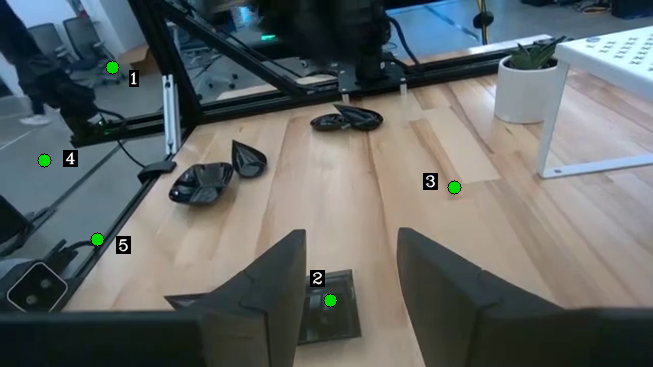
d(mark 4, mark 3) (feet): 12.3
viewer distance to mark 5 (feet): 1.4
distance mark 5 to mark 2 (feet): 1.1
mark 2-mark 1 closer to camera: mark 2
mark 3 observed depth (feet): 1.2
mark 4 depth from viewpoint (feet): 9.7
